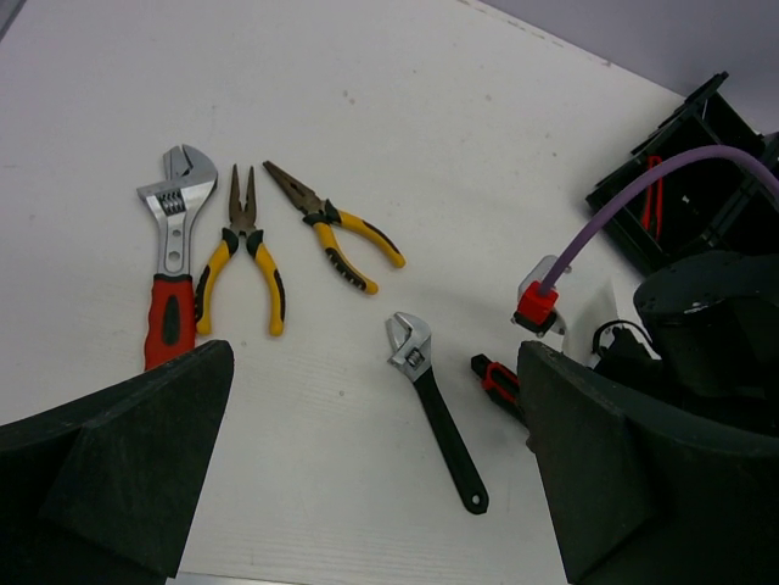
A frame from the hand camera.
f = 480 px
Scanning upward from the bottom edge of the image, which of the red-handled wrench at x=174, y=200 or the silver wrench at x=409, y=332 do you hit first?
The silver wrench
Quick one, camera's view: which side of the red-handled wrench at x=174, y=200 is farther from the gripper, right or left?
Left
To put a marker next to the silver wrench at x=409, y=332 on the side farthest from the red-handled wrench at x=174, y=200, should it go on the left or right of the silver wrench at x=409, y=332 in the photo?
Right
